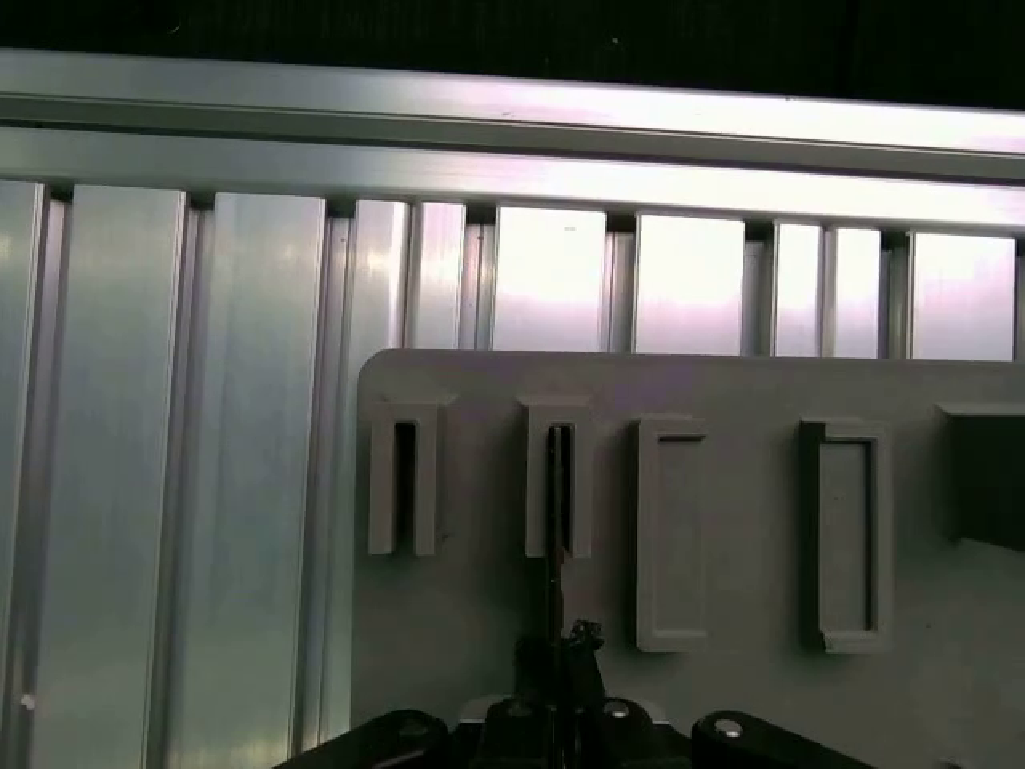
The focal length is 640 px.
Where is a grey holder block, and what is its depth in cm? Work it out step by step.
Pixel: (844, 452)
Edge pixels: (847, 418), (847, 652)
Size in pixels = 652 − 418 = 234 px
Real size ≈ 5.9 cm
Depth = focal length × real size ÷ size in pixels = 640 × 5.9 ÷ 234 = 16.1 cm
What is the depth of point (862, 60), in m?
0.982
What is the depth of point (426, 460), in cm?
14.6
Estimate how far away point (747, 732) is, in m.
0.106
